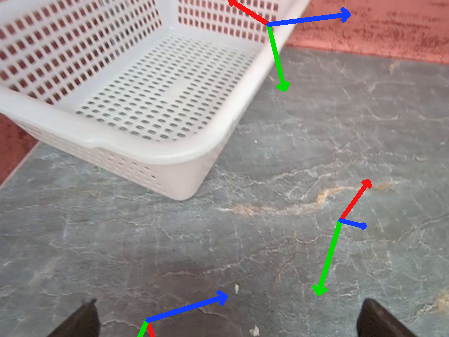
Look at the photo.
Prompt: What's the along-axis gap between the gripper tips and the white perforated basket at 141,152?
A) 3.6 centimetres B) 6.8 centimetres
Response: B

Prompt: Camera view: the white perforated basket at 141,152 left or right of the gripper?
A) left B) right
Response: A

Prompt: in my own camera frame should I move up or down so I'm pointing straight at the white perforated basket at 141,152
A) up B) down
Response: A

